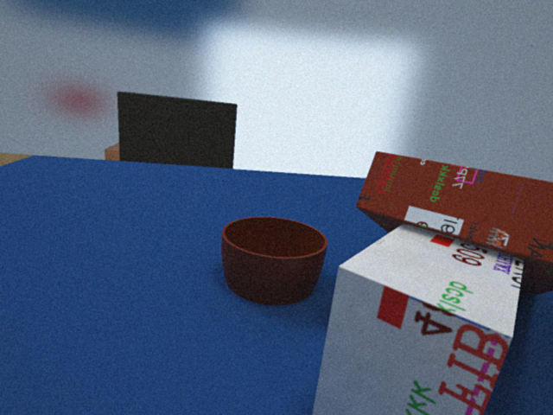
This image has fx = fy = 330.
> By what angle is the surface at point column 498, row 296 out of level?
~0 deg.
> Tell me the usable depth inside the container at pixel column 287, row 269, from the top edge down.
~0.033 metres.
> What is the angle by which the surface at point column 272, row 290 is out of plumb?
~10 deg.
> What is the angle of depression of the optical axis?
~17 deg.
